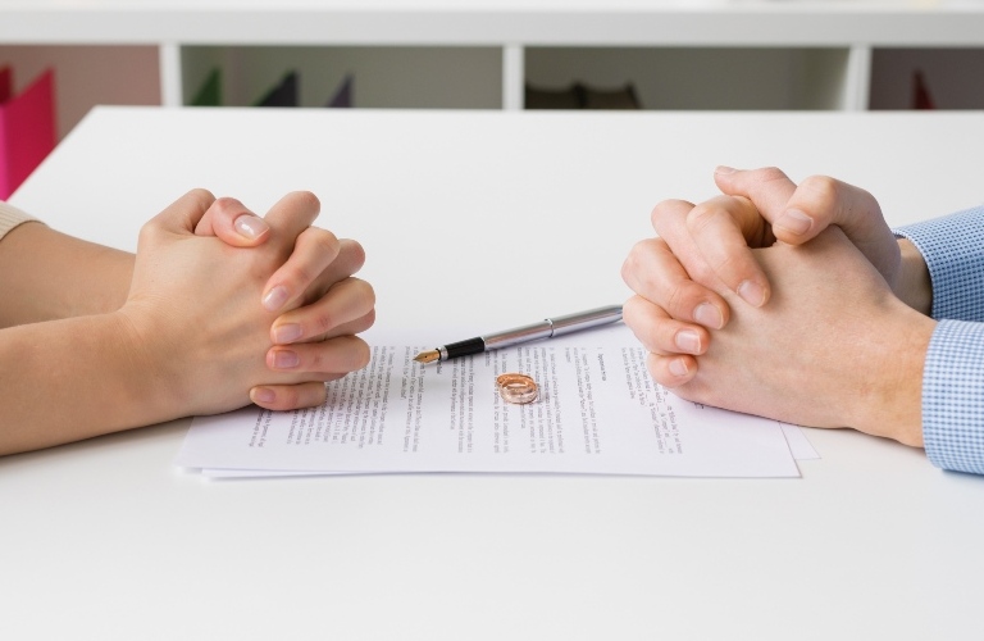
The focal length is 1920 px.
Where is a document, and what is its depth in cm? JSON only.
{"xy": [490, 427], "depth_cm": 88.2}
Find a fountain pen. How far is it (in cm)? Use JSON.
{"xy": [524, 333], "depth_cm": 97.3}
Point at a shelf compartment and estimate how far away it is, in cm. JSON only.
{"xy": [701, 76], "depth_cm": 234.9}
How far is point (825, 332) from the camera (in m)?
0.883
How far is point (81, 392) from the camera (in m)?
0.867
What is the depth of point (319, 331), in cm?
89.9
